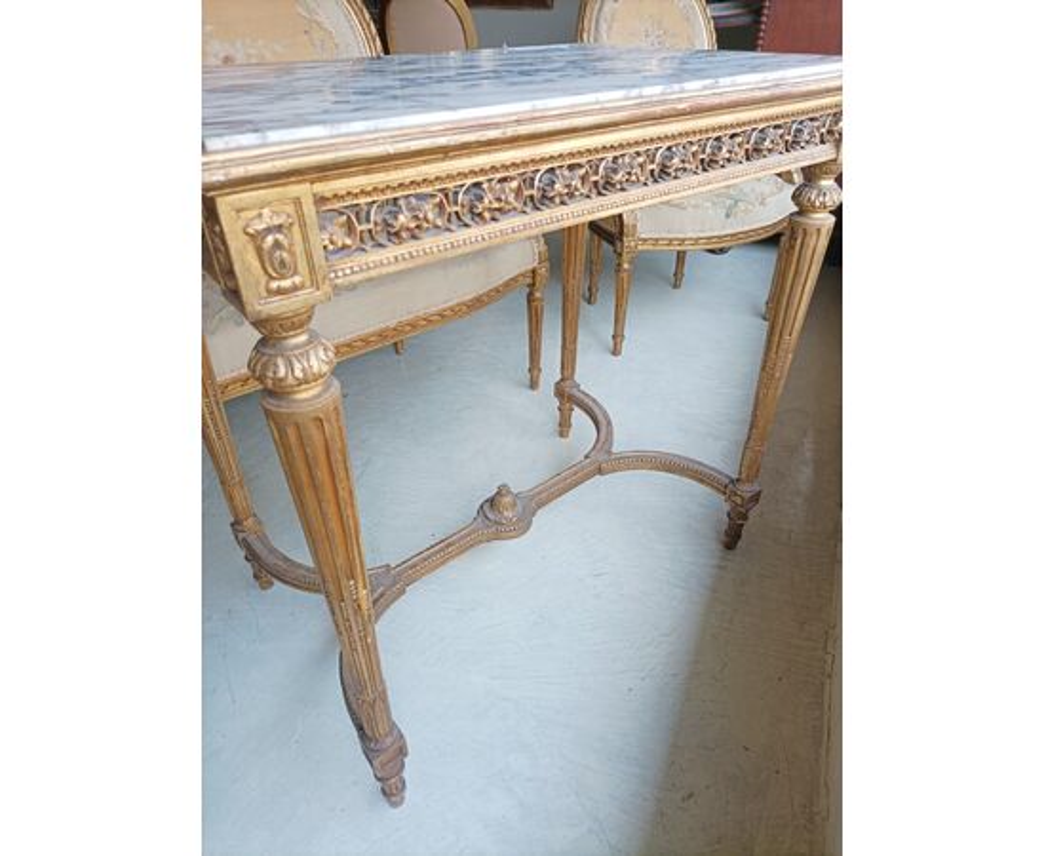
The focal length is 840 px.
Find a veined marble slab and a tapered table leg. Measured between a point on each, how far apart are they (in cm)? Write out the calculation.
Veined marble slab: pixel (466, 90), depth ≈ 94.7 cm
Tapered table leg: pixel (329, 522), depth ≈ 95.8 cm
Difference in the image plane ≈ 51.1 cm
Depth difference = 95.8 − 94.7 = 1.1 cm
Distance = √(difference in the image plane² + depth difference²) = √(51.1² + 1.1²) = 51.1 cm
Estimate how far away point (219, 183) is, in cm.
71.1
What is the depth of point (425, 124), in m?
0.793
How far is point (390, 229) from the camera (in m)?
0.833
